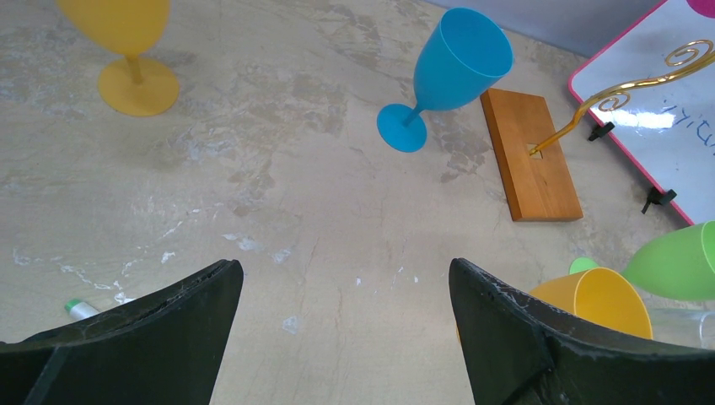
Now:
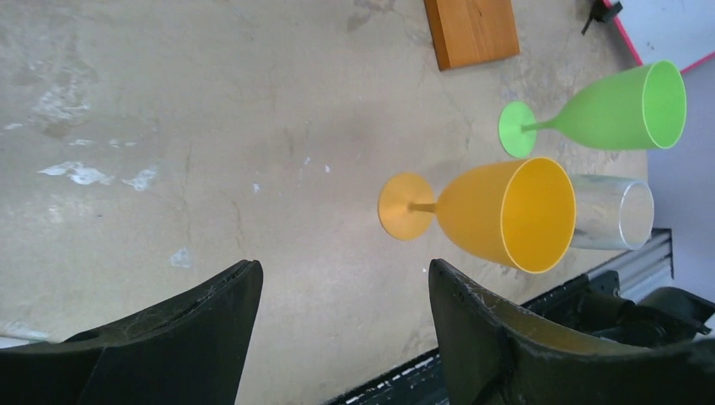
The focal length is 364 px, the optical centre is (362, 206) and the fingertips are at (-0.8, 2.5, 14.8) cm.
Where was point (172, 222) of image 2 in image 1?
[291, 293]
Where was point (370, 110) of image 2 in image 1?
[454, 240]
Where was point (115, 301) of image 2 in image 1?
[234, 345]
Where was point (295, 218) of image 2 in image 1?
[385, 314]
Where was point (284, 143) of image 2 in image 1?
[385, 251]
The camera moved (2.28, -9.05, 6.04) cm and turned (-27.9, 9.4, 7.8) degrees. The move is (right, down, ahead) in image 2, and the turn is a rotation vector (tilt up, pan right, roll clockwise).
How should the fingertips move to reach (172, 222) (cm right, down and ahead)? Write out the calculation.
In image 1: (291, 293)
Lens distortion: small
Corrected for the turn = (291, 293) rotated by (27.9, -9.4, -7.8) degrees = (226, 126)
Shift in y = 126 - 222 = -96 px
Pixels from centre = 126 - 206 = -80 px
Depth = (focal length * move down - pixels from centre * move ahead) / shift = (364 * (-9.05) - (-80) * 6.04) / (-96) = (-3294.2 - (-483.2)) / (-96) = -2811 / (-96) = 29.3 cm
Right of the camera: about -15.5 cm
Down from the camera: about 1.3 cm
Offset = (right, down, depth) - fingertips = (-15.5, 1.3, 29.3) - (-0.8, 2.5, 14.8) = (-14.7, -1.2, 14.5) cm
Between the fingers? no
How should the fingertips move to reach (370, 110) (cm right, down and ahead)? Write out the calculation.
In image 1: (454, 240)
Lens distortion: small
Corrected for the turn = (454, 240) rotated by (27.9, -9.4, -7.8) degrees = (388, 47)
Shift in y = 47 - 110 = -63 px
Pixels from centre = 47 - 206 = -159 px
Depth = (focal length * move down - pixels from centre * move ahead) / shift = (364 * (-9.05) - (-159) * 6.04) / (-63) = (-3294.2 - (-960.36)) / (-63) = -2333.84 / (-63) = 37.0 cm
Right of the camera = (x - centre x) * depth / focal length = (370 - 362) * 37.0 / 364 = 0.8 cm
Down from the camera = (y - centre y) * depth / focal length = (110 - 206) * 37.0 / 364 = -9.8 cm
Offset = (right, down, depth) - fingertips = (0.8, -9.8, 37.0) - (-0.8, 2.5, 14.8) = (1.6, -12.3, 22.2) cm
Between the fingers? no
